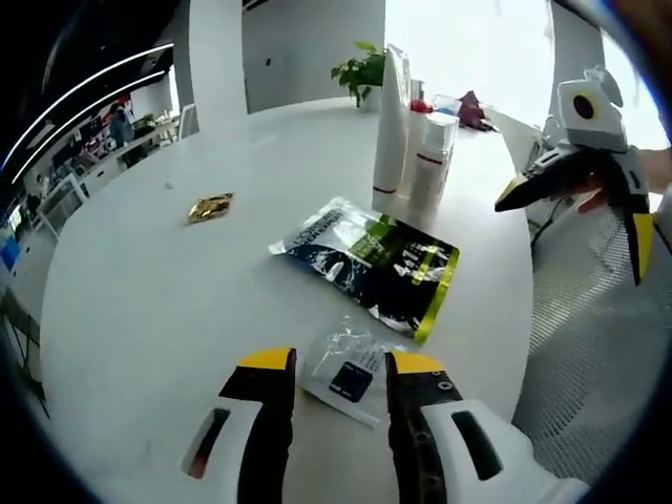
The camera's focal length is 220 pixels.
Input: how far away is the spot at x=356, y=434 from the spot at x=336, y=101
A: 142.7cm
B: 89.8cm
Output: A
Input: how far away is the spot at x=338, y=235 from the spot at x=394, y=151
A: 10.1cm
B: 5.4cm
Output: A
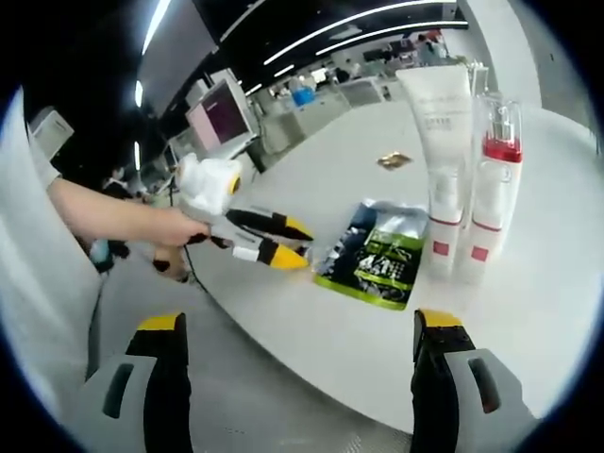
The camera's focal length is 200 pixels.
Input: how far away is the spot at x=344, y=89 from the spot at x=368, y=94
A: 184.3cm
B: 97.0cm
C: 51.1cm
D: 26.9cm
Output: D
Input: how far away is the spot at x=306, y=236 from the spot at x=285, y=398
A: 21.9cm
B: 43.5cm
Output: A
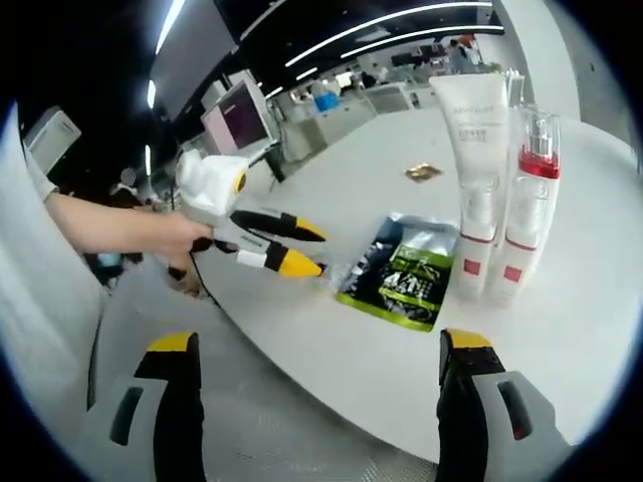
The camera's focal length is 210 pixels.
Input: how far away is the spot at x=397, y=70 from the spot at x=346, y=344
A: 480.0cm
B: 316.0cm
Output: A
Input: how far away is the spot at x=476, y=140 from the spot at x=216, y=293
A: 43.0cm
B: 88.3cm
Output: A
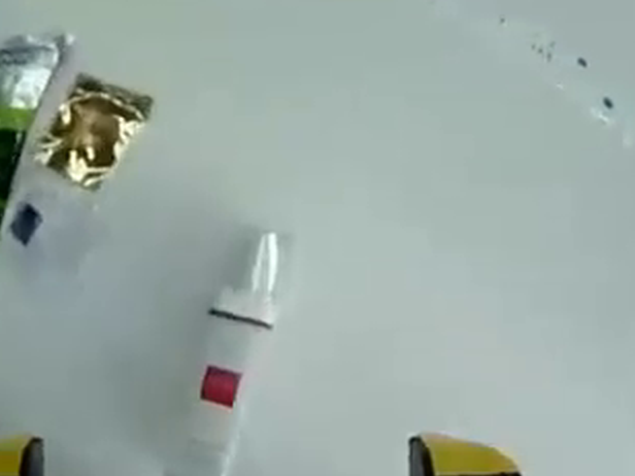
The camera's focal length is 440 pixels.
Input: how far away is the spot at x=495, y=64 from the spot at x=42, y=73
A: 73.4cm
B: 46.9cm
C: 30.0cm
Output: C
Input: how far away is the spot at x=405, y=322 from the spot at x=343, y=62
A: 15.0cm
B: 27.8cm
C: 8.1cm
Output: A
